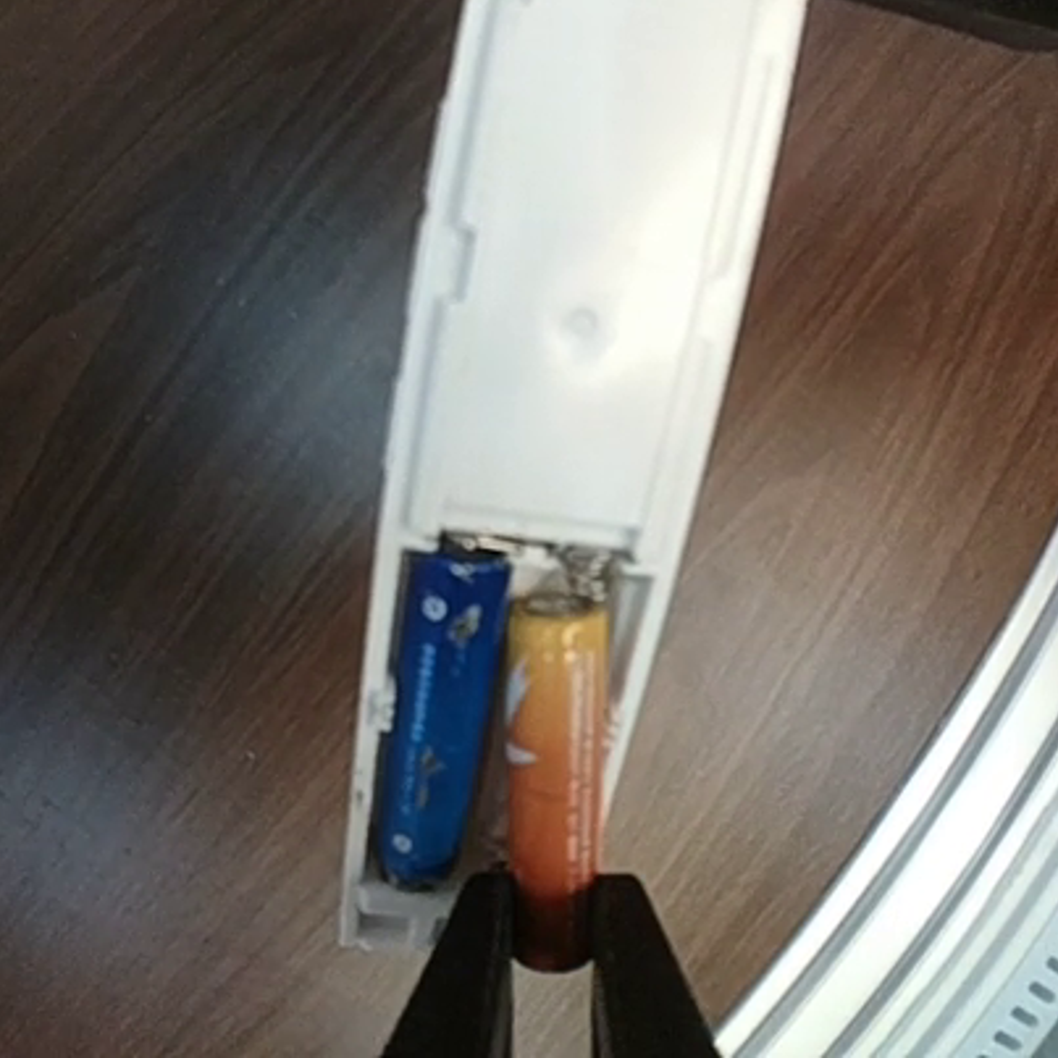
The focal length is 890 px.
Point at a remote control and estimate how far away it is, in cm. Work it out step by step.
Position in the image: (599, 245)
Opposite edges: (403, 355), (714, 419)
Span in pixels = √((714 − 403)² + (419 − 355)²) = 318 px
Actual span ≈ 2.8 cm
Depth = focal length × actual span ÷ span in pixels = 890 × 2.8 ÷ 318 = 7.8 cm
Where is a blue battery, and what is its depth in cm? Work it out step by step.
Position in the image: (439, 704)
Opposite edges: (394, 710), (493, 724)
Span in pixels = √((493 − 394)² + (724 − 710)²) = 100 px
Actual span ≈ 1.0 cm
Depth = focal length × actual span ÷ span in pixels = 890 × 1.0 ÷ 100 = 8.9 cm
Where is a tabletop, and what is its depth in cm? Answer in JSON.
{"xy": [74, 192], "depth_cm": 22.2}
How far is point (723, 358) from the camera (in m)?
0.078
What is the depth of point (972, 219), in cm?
26.6
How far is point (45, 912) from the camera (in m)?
0.202
